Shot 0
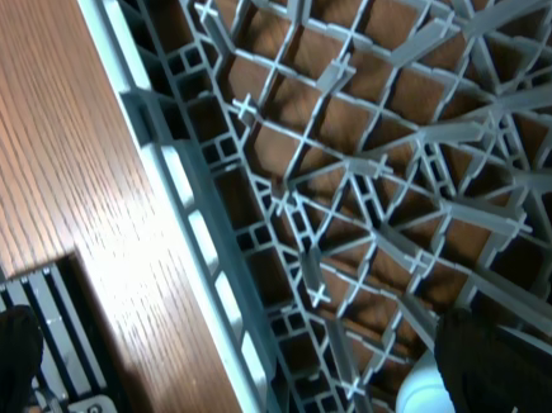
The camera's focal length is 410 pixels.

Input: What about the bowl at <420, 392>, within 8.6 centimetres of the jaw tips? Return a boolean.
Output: false
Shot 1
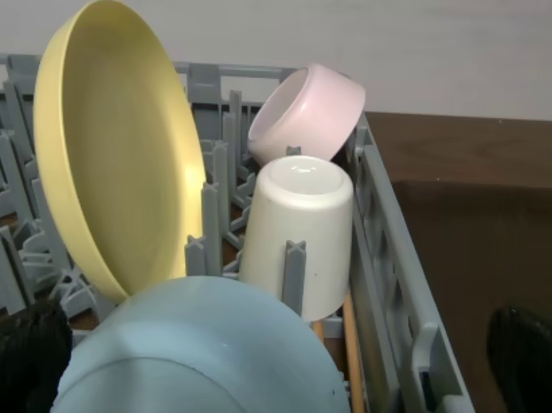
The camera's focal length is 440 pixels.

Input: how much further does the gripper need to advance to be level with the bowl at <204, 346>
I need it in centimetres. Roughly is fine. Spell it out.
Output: three centimetres
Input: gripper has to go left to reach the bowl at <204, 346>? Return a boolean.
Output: true
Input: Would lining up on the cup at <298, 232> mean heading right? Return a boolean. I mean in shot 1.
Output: true
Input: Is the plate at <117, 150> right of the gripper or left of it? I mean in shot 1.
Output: left
